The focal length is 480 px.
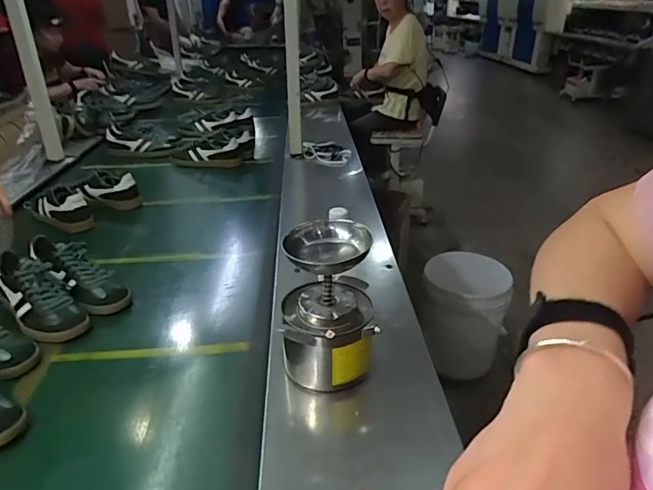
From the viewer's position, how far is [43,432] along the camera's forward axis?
26.82 inches

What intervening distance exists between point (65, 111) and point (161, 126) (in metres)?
0.607

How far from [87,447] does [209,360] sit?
0.229 meters

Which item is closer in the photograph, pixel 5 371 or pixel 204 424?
pixel 204 424

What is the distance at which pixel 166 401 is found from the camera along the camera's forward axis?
74.2 centimetres

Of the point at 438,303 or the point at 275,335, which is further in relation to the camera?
the point at 438,303

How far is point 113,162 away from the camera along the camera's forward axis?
81.43 inches

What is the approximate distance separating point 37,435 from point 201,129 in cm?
197.2

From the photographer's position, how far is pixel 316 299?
2.424 ft

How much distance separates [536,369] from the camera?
0.264 m

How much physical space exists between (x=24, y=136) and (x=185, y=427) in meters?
1.541

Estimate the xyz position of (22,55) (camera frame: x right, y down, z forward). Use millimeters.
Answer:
(-956, -597, 1512)

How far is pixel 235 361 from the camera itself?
33.63 inches

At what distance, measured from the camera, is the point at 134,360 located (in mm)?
850

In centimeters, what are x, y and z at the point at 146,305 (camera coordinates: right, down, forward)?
(-38.8, 13.1, 103.6)

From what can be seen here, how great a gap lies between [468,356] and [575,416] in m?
1.607

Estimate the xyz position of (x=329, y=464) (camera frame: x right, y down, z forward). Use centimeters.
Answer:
(0.4, 28.5, 62.4)

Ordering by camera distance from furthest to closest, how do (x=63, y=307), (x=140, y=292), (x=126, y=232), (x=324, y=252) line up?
(x=126, y=232) → (x=140, y=292) → (x=63, y=307) → (x=324, y=252)

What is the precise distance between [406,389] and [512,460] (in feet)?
1.828

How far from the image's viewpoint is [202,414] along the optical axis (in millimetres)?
734

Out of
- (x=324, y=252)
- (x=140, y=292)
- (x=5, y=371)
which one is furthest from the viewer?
(x=140, y=292)

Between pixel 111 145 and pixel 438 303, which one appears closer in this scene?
pixel 438 303

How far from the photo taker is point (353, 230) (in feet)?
2.313
